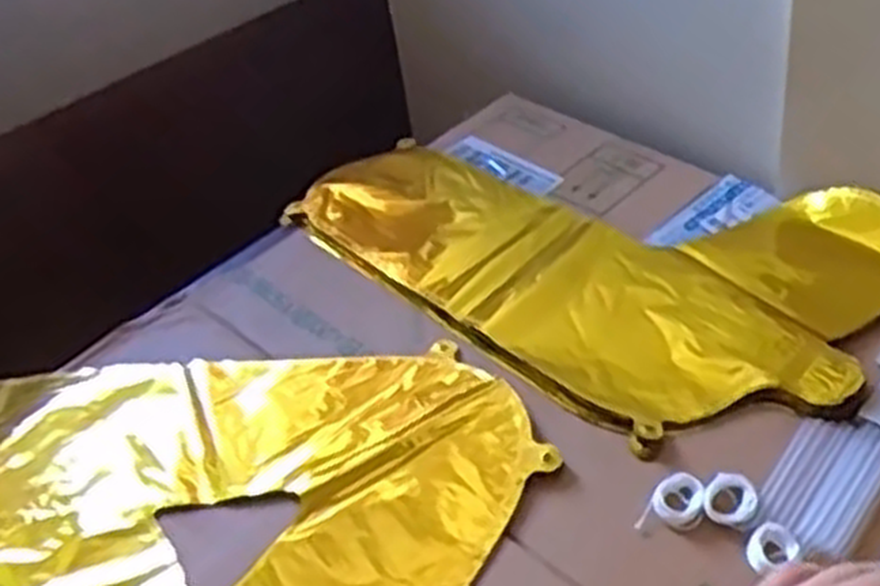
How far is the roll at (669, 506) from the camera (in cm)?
50.9
